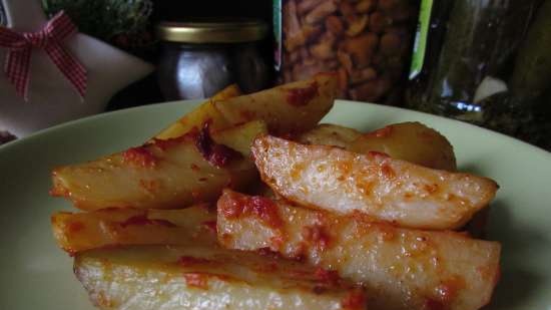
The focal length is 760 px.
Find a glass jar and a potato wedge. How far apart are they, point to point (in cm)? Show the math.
Glass jar: at (210, 57), depth ≈ 44.6 cm
Potato wedge: at (371, 184), depth ≈ 25.5 cm
Offset in the image plane ≈ 9.6 cm
Depth offset = 44.6 - 25.5 = 19.1 cm
Distance = √(offset in the image plane² + depth offset²) = √(9.6² + 19.1²) = 21.4 cm
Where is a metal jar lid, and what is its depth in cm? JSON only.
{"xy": [212, 31], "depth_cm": 43.1}
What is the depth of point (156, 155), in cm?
28.4
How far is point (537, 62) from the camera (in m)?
0.367
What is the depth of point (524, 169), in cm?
30.1
